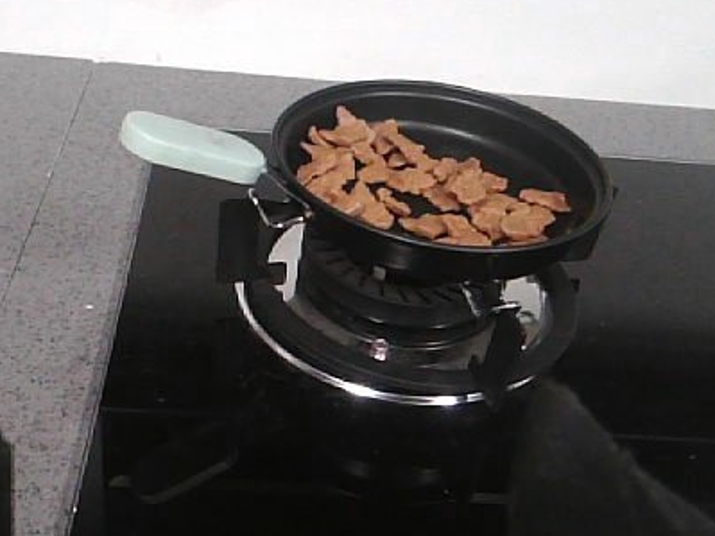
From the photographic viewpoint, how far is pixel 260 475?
14.75 inches

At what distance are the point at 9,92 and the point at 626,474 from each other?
0.620 meters

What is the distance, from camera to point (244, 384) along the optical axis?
417 millimetres

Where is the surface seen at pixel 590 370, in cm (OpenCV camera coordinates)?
(11.8, 5.2, 46.0)

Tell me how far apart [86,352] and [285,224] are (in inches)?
4.60

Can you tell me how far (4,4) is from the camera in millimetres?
655

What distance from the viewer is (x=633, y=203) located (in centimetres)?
60.6

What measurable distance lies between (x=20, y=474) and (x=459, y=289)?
0.716 feet

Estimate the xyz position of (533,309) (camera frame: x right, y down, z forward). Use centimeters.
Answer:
(9.4, 2.2, 48.5)

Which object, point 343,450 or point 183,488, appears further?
point 343,450

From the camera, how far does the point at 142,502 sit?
355 mm

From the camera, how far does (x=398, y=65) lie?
2.335 feet

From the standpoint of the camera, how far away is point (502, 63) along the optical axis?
0.719m

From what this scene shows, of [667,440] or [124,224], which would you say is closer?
[667,440]

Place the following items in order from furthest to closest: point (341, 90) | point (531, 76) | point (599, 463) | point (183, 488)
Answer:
point (531, 76), point (341, 90), point (183, 488), point (599, 463)

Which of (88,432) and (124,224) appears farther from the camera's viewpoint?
(124,224)

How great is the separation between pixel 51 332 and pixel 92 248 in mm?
74

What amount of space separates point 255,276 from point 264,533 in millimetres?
144

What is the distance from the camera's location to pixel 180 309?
17.96 inches

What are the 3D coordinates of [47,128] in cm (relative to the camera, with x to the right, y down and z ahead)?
(-21.4, -9.7, 59.4)

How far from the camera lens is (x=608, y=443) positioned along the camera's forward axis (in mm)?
98

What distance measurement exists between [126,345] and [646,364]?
0.266m

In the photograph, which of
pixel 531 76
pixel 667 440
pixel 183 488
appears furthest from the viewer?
pixel 531 76
